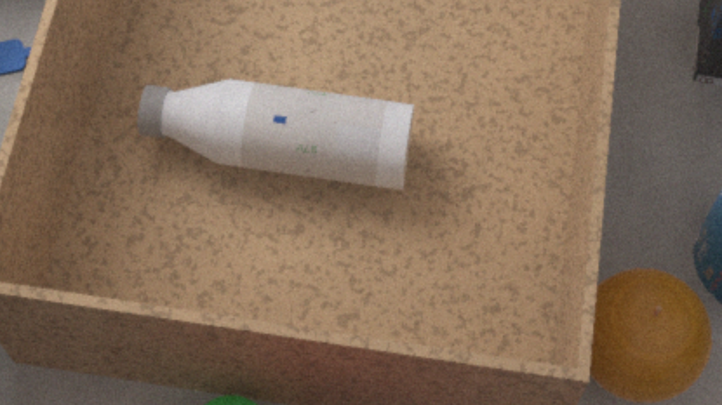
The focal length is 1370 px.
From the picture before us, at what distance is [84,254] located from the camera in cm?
78.9

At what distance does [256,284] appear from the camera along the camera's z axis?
30.78 inches

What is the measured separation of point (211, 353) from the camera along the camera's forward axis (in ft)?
2.269

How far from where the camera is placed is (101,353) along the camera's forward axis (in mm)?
723

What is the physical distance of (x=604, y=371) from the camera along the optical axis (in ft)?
2.360

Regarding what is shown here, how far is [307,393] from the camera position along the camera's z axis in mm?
731

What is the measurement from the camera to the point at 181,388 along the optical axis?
0.761 metres
